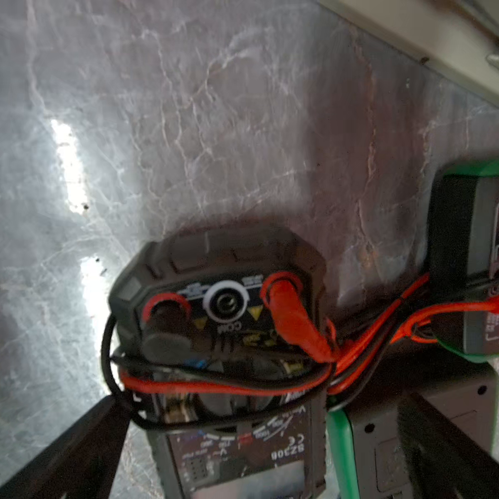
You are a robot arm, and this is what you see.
From the camera's view, to catch the leads at (374,333) before it topples sideways into the small black multimeter at (218,302), put the support on its right or left side? Left
Which way should the camera pan to push the leads at (374,333) further from the centre of the view, left or right? Left
